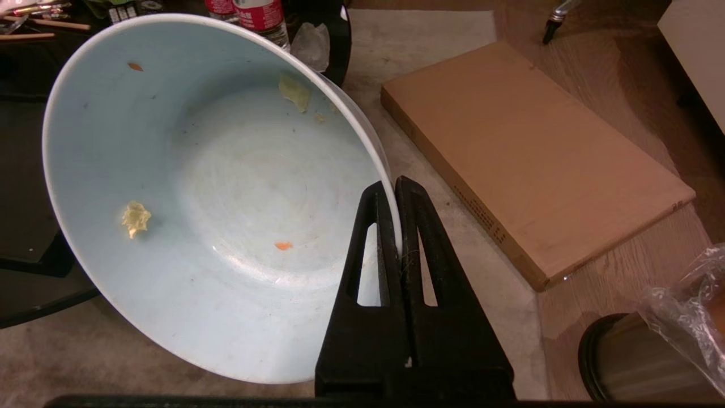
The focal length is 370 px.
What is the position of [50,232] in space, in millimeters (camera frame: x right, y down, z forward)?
(-337, 29, 388)

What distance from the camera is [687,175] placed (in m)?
0.957

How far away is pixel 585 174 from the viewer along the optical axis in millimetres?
844

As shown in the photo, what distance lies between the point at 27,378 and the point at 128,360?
0.605 ft

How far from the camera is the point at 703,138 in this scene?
3.348ft

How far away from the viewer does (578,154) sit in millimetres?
874

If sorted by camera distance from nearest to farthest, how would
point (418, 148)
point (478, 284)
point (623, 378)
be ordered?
point (623, 378), point (478, 284), point (418, 148)

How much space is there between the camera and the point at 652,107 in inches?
42.12

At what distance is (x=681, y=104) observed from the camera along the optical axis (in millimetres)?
1078

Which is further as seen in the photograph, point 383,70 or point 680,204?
point 383,70

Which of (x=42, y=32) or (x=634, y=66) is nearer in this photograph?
(x=42, y=32)

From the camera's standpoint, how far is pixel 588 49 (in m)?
1.203

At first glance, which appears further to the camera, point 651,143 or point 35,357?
point 651,143

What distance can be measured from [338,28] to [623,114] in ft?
3.006

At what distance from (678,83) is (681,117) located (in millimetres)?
154

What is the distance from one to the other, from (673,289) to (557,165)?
1.397 feet

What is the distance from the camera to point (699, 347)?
16.99 inches

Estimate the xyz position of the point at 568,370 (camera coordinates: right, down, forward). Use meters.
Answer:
(0.389, 0.313, 0.690)

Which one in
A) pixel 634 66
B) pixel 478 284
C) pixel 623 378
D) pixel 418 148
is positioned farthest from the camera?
pixel 634 66

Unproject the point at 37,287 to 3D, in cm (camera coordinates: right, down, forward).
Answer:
(-33.8, 8.4, 37.3)

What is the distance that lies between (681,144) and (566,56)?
0.425m

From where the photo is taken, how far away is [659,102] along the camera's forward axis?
3.548ft

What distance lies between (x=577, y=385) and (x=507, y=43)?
93.3cm
